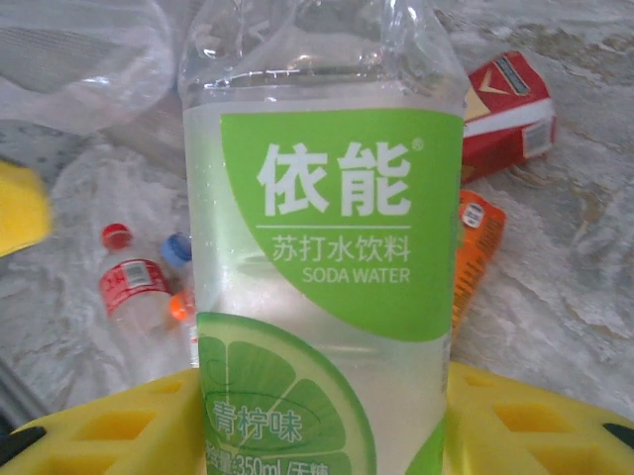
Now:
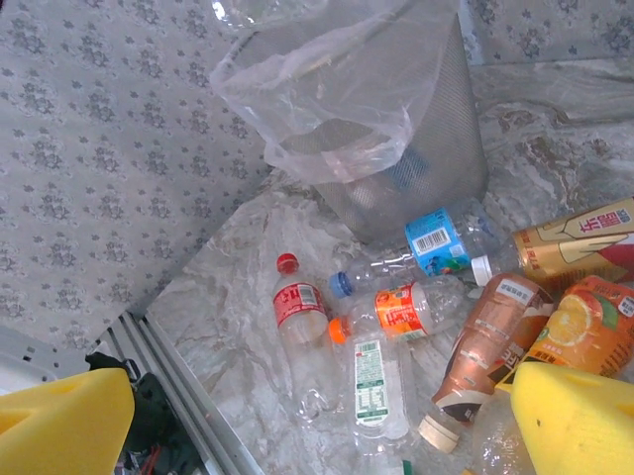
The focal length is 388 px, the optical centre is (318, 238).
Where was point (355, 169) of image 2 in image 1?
[124, 107]
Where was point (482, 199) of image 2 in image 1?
hidden
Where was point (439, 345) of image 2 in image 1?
hidden
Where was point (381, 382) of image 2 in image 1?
hidden
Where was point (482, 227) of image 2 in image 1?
hidden
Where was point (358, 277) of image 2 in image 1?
hidden
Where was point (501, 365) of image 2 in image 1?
hidden
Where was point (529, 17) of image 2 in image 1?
out of view
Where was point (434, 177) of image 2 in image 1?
hidden
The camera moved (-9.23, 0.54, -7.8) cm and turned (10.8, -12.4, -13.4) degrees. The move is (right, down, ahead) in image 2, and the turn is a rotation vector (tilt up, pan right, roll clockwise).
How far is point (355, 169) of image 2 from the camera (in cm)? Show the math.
Match in image 1: (124, 107)
Lens distortion: small
With the camera's turn undone = (124, 107) rotated by (-10.8, 12.4, 13.4) degrees = (249, 163)
Parallax in x = 249 - 355 = -106 px
Pixels from centre = 249 - 318 = -69 px
Depth = (focal length * move right - pixels from centre * move ahead) / parallax = (388 * (-9.23) - (-69) * (-7.8)) / (-106) = (-3581.24 - 538.2) / (-106) = -4119.44 / (-106) = 38.9 cm
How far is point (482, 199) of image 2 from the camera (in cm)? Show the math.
Match in image 1: hidden, so can't triangulate
Depth: about 49.4 cm
